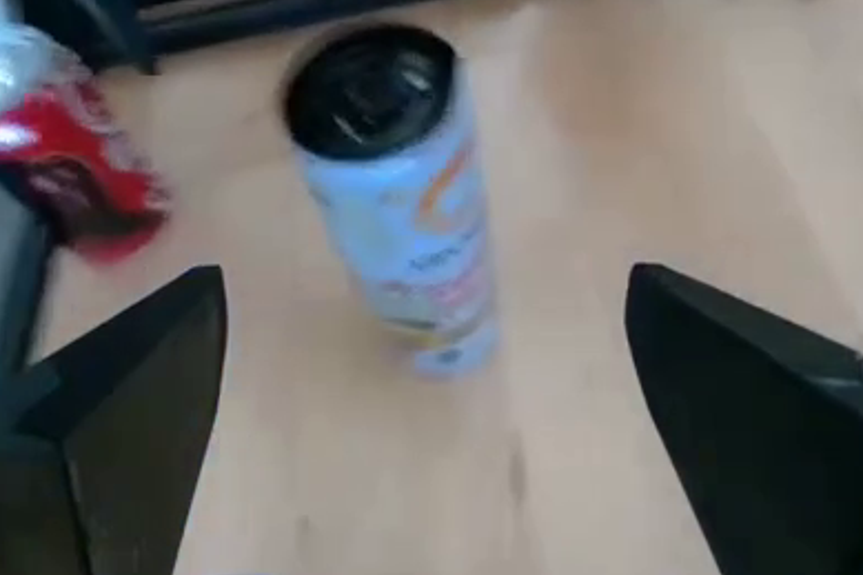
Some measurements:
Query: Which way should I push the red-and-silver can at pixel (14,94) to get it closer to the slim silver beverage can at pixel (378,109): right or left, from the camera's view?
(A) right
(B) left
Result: A
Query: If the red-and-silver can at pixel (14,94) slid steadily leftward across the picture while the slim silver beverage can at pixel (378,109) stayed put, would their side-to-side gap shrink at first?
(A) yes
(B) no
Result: B
